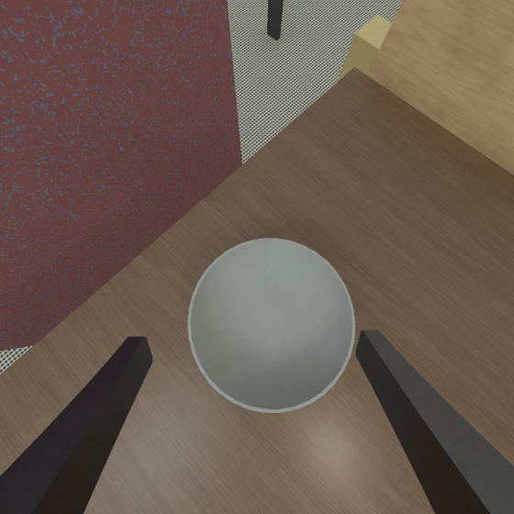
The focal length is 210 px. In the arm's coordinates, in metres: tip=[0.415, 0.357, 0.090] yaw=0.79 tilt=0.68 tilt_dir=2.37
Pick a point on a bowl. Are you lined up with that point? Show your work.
Bowl: at (271, 325)
Going straight down, the gripper lands at: (255, 321)
Offset right in the picture ~ 0.019 m
Offset up in the picture ~ -0.004 m
Picture right, in the arm's axes = (cos(yaw), sin(yaw)) = (cos(0.79), sin(0.79)) = (0.704, 0.710)
Picture up, in the arm's axes = (-sin(yaw), cos(yaw)) = (-0.710, 0.704)
Move = offset right * picture right + offset up * picture up = 0.019 * (0.704, 0.710) + (-0.004) * (-0.710, 0.704) = (0.016, 0.011) m
New position = tip + move = (0.415, 0.357) + (0.016, 0.011) = (0.431, 0.368) m
Distance to move = sqrt(0.016**2 + 0.011**2) = 0.019 m
Lined up (within 0.02 m)? 0.019 < 0.02, so yes
